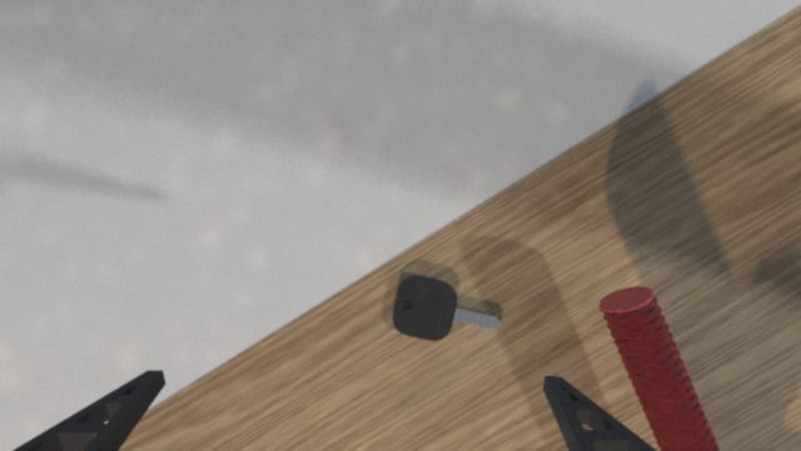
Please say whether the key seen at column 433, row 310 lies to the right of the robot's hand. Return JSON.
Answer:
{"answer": true}
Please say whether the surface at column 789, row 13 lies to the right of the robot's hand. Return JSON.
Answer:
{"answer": true}
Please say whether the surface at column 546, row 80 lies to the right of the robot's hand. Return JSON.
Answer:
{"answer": true}
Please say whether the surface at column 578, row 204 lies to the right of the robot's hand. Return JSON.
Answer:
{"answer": true}
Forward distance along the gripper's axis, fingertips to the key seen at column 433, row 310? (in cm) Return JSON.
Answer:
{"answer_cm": 7.1}
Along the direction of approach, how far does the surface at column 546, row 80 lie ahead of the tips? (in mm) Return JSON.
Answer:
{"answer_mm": 103}
